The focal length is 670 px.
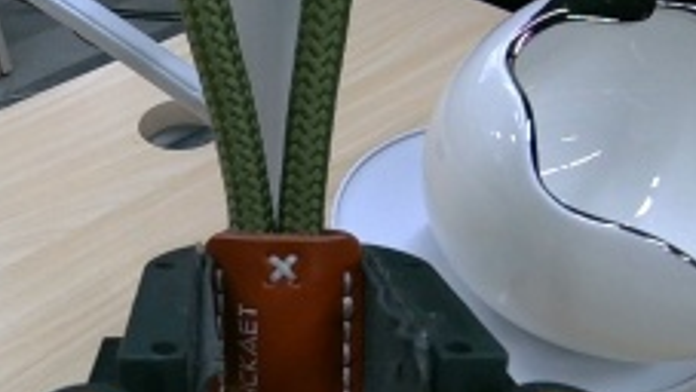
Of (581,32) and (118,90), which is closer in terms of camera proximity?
(581,32)

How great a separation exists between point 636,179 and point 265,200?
9.45 inches

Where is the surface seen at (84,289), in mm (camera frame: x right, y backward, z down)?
(-116, -276, 41)

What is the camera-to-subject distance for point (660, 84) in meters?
0.287

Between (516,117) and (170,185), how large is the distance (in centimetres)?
18.3

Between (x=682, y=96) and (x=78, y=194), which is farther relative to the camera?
(x=78, y=194)

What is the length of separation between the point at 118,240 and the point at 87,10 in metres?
0.186

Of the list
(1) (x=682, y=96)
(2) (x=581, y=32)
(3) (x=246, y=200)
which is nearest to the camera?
(3) (x=246, y=200)

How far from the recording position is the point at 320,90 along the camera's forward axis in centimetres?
9.4

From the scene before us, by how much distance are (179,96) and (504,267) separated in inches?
5.03

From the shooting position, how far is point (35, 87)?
1471 millimetres

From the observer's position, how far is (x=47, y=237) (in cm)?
29.7

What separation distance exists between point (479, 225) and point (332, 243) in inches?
5.63

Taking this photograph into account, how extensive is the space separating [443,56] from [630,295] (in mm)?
273

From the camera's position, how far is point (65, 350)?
0.822ft

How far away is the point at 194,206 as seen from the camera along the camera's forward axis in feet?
1.061

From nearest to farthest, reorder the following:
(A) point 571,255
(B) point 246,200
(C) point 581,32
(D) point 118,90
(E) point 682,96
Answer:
(B) point 246,200 → (A) point 571,255 → (C) point 581,32 → (E) point 682,96 → (D) point 118,90

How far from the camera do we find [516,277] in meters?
0.224

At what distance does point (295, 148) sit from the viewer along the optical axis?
3.67 inches

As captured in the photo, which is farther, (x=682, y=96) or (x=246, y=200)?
(x=682, y=96)

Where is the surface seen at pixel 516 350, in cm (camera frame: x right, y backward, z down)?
(6.2, -26.1, 5.9)

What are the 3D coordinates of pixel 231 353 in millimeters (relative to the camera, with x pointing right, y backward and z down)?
(-16, -89, 22)

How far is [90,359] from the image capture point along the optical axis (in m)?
0.248
